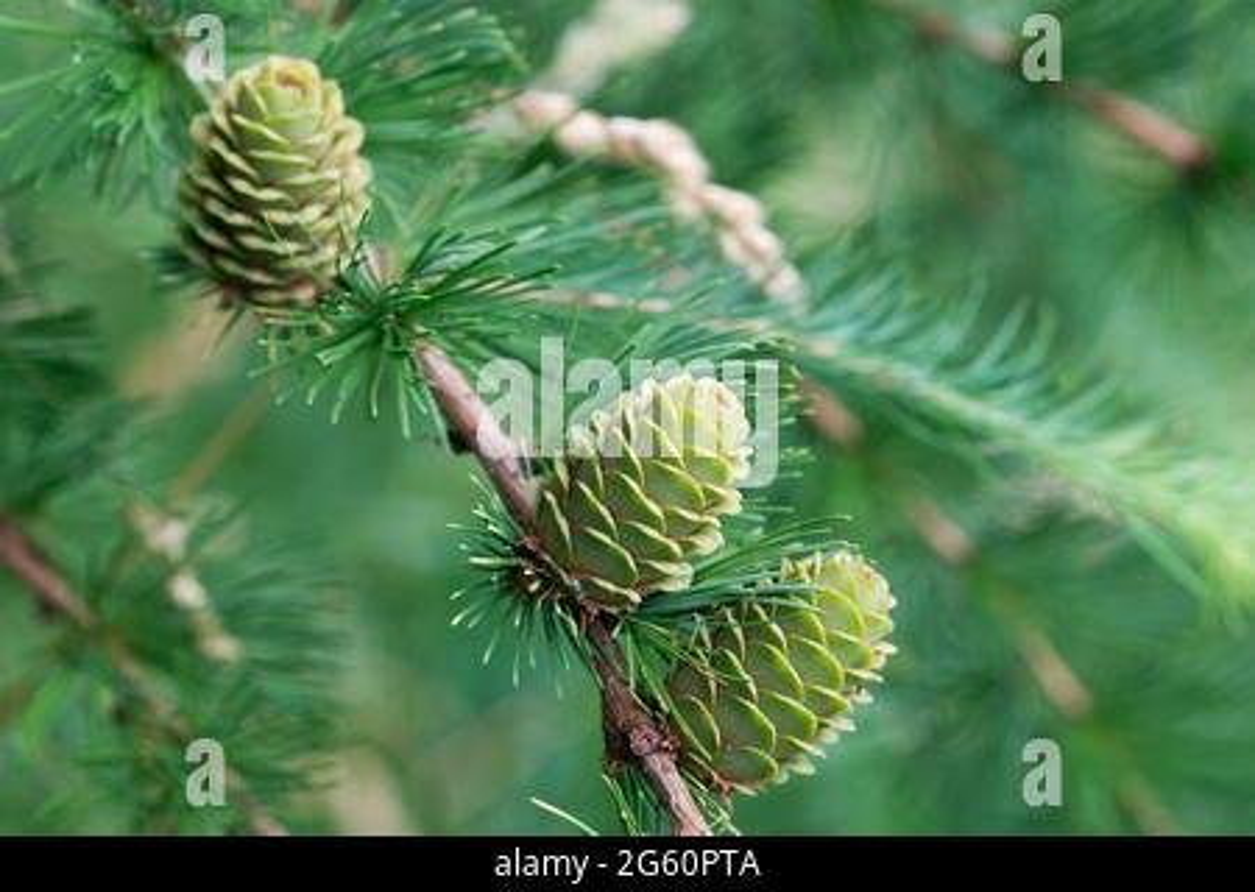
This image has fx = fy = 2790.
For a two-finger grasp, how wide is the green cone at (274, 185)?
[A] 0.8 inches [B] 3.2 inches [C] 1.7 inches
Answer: A
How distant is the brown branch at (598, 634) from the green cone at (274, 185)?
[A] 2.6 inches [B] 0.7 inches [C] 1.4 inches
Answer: A
